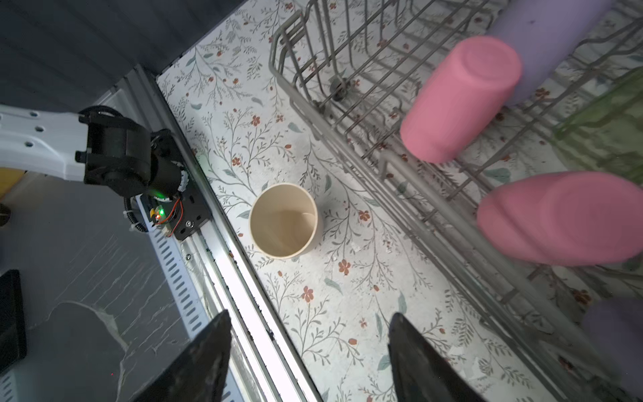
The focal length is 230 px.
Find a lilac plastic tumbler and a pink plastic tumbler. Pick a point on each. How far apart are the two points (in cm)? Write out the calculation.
Lilac plastic tumbler: pixel (543, 28), depth ≈ 20.0 cm
Pink plastic tumbler: pixel (467, 88), depth ≈ 19.0 cm
Gap in the image plane ≈ 9.3 cm
Depth gap = 20.0 − 19.0 = 1.0 cm
Distance = √(gap in the image plane² + depth gap²) = √(9.3² + 1.0²) = 9.4 cm
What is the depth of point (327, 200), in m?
0.342
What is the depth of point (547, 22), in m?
0.197
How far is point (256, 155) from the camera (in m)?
0.387
